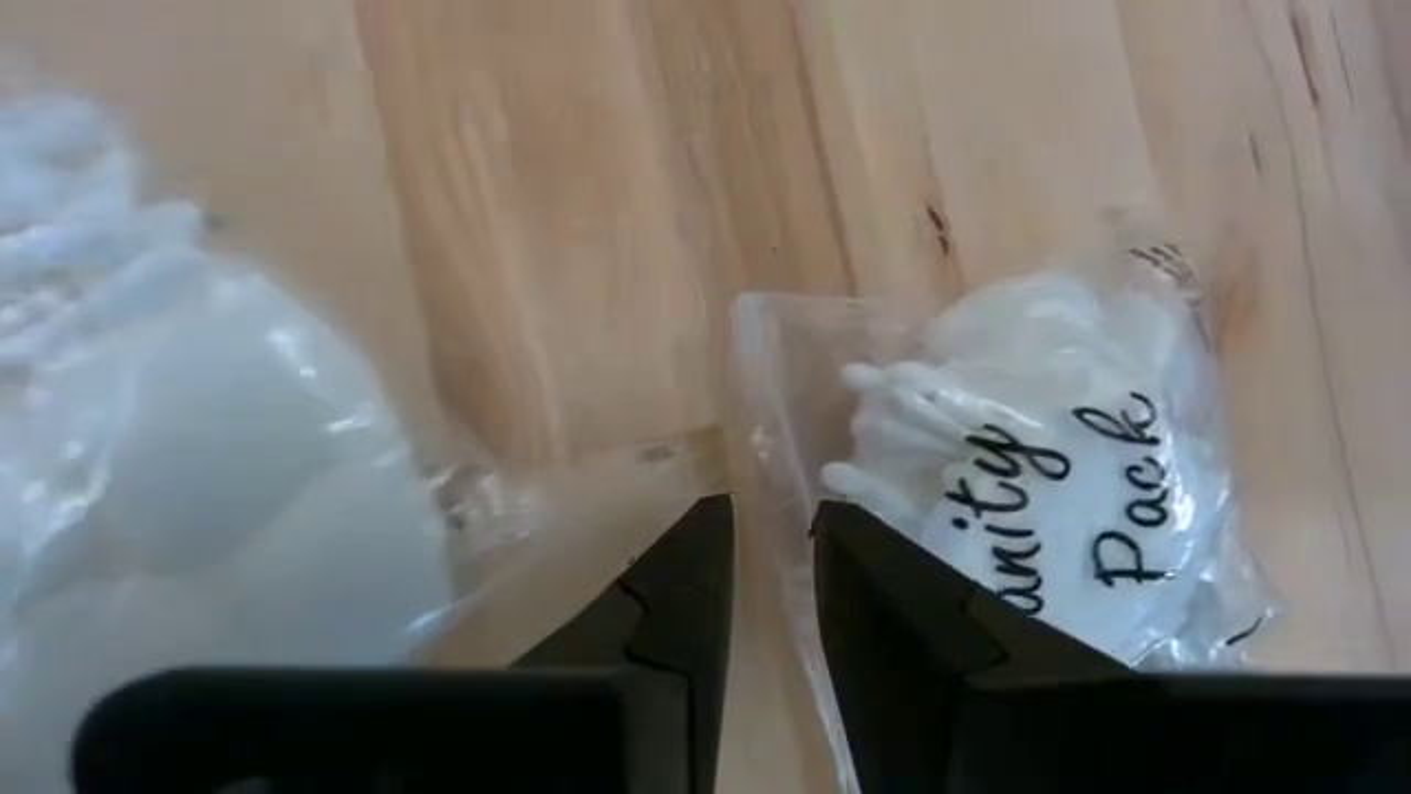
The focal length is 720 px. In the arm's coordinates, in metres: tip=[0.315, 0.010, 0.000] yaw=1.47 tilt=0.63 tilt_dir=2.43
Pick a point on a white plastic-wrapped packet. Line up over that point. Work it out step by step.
White plastic-wrapped packet: at (1002, 417)
Going straight down, the gripper lands at: (735, 519)
Gap right in the image ≈ 0.036 m
Gap up in the image ≈ 0.017 m
Image right, in the arm's axes = (cos(yaw), sin(yaw)) = (cos(1.47), sin(1.47)) = (0.101, 0.995)
Image up, in the arm's axes = (-sin(yaw), cos(yaw)) = (-0.995, 0.101)
Move = gap right × image right + gap up × image up = 0.036 × (0.101, 0.995) + 0.017 × (-0.995, 0.101) = (-0.013, 0.038) m
Goal = tip + move = (0.315, 0.010) + (-0.013, 0.038) = (0.302, 0.048) m
Length of the move = √((-0.013)² + 0.038²) = 0.040 m
Lined up already (within 0.02 m)? 0.040 ≥ 0.02, so no
